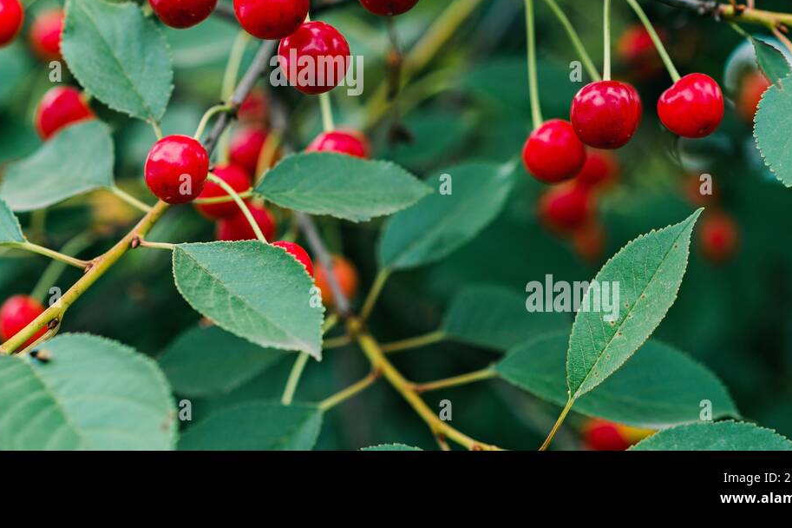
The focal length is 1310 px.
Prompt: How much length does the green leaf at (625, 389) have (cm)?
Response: ~5.8 cm

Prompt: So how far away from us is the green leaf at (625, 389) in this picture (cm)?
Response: ~31.7 cm

